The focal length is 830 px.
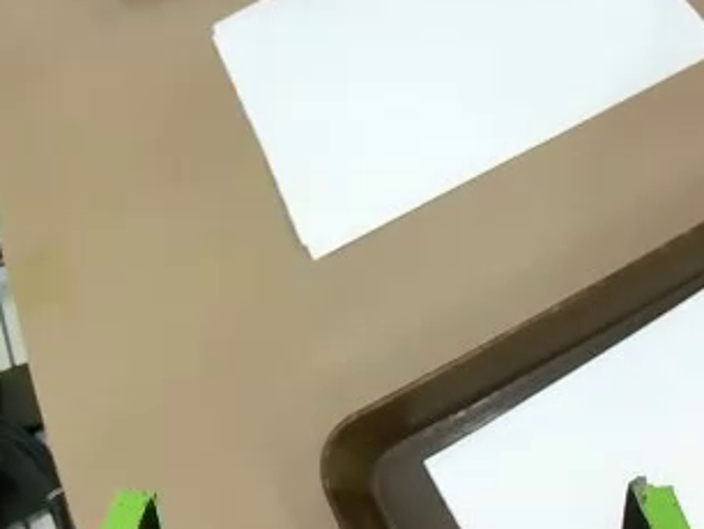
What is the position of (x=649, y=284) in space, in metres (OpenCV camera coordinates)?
(0.159, 0.011, 0.425)

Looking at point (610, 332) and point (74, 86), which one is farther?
point (74, 86)

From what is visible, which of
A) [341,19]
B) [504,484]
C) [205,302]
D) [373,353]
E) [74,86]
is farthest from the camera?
[74,86]

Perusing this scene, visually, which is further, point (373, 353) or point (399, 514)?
point (373, 353)

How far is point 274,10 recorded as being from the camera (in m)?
0.595

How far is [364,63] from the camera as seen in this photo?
0.553 m

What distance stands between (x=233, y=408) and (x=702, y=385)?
267mm

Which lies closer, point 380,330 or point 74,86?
point 380,330

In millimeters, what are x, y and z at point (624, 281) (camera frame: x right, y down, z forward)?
(144, 9, 425)

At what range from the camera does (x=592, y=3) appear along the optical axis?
0.525 metres

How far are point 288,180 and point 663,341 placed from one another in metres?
0.254

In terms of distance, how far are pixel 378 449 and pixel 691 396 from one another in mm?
170

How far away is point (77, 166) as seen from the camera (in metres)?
0.589

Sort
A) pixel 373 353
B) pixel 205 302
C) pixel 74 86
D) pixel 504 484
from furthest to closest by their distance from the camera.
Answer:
pixel 74 86
pixel 205 302
pixel 373 353
pixel 504 484

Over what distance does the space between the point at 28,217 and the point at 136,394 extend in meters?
0.175

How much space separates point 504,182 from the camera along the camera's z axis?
1.616ft

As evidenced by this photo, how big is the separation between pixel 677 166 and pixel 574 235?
0.077 m

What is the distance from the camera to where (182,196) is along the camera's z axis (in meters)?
0.553

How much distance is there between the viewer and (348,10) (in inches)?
22.64

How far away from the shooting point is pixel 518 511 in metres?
0.413

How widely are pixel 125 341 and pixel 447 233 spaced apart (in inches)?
8.54

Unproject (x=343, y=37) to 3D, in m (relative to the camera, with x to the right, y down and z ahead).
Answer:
(-0.006, -0.158, 0.567)

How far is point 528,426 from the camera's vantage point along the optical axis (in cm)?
42.8
